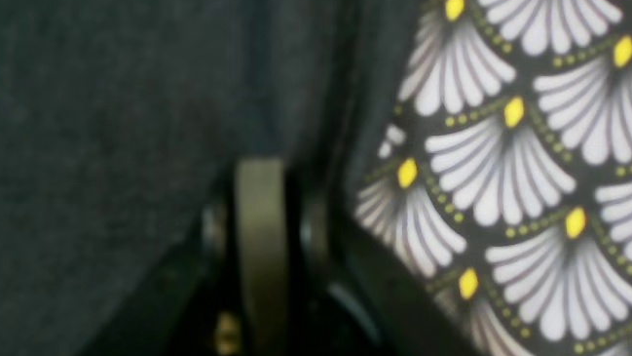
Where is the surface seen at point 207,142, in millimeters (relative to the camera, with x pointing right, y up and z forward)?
(-23, 7, 112)

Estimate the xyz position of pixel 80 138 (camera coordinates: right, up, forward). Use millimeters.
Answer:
(-50, 8, 111)

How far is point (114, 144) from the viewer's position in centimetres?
11.1

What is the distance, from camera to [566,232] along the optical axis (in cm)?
11.7

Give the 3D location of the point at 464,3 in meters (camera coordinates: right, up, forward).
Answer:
(0.032, 0.037, 0.124)

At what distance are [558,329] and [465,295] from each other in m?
0.021

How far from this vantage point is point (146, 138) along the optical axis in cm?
11.2

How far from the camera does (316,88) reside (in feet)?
0.370

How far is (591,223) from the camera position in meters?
0.117

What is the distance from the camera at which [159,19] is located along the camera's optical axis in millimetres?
116

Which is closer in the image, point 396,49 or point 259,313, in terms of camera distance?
point 259,313

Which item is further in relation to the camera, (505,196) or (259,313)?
(505,196)

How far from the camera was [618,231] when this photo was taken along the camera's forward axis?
117 mm

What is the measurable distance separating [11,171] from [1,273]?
22 mm

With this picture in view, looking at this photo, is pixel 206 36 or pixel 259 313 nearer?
pixel 259 313

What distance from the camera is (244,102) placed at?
0.370ft

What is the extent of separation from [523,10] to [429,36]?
21 mm

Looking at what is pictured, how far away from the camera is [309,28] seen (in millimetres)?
115

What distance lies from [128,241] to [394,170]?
58mm

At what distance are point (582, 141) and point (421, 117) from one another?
3.5 centimetres
